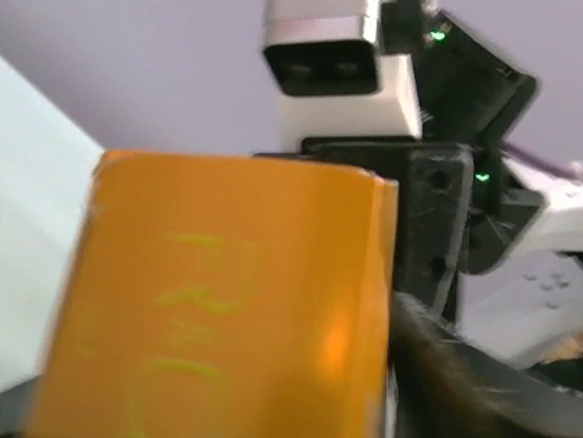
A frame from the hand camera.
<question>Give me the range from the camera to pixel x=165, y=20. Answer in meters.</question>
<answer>0.76 meters.</answer>
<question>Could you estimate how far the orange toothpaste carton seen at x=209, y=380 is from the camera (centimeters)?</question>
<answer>I'd estimate 8 centimeters.</answer>
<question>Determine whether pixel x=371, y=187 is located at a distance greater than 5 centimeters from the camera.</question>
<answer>yes</answer>
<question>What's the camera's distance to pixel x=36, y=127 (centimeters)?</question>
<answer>Somewhere near 66 centimeters.</answer>
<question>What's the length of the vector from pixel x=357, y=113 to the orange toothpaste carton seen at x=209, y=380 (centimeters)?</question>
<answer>Roughly 17 centimeters.</answer>
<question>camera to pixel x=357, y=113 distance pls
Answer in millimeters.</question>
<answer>About 228 millimeters from the camera.</answer>
